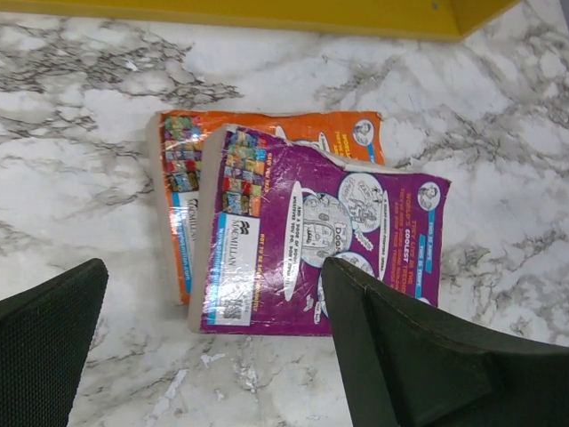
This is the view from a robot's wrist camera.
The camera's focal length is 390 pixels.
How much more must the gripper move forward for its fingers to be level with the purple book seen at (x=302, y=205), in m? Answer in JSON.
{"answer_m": 0.091}
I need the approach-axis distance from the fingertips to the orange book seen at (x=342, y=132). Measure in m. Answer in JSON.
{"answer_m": 0.179}
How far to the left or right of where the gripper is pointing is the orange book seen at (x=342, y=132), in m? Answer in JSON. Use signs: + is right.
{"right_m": 0.101}
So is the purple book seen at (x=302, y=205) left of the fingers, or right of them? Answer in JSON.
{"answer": "right"}
